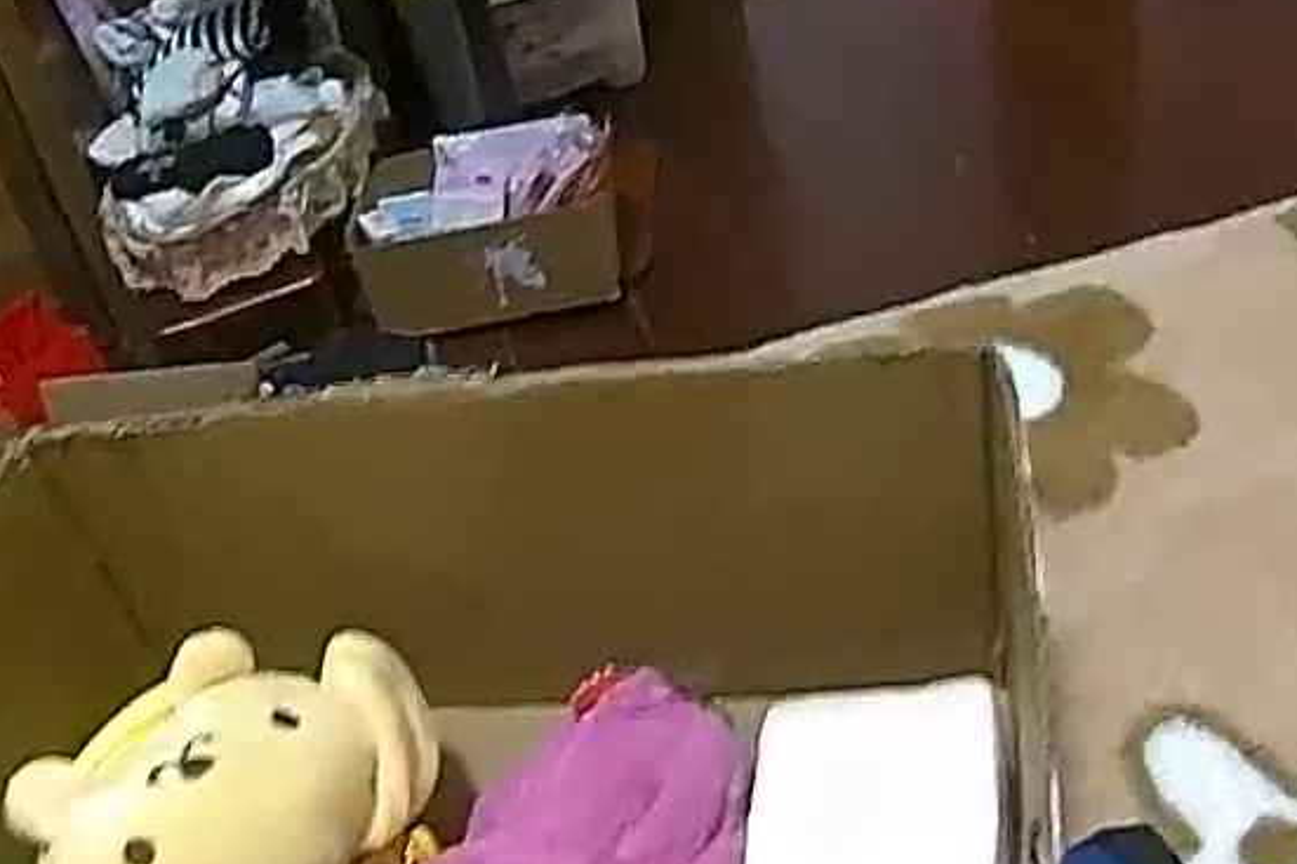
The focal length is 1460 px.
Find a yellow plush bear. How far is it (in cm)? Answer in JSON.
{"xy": [231, 796], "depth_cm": 29.6}
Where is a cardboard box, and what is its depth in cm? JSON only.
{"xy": [742, 521], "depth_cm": 32.5}
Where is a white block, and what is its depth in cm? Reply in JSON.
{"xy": [886, 787], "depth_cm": 27.0}
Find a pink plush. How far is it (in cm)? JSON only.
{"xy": [610, 839], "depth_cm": 30.3}
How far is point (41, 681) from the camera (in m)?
0.361
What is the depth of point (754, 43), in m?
1.724
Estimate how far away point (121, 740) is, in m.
0.316
